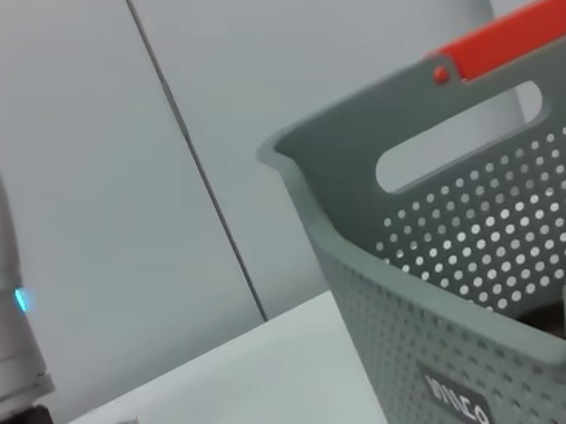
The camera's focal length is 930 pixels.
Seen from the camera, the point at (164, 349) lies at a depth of 31 in.
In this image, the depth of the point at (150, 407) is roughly 27 in.
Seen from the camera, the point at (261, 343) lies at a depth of 29 in.
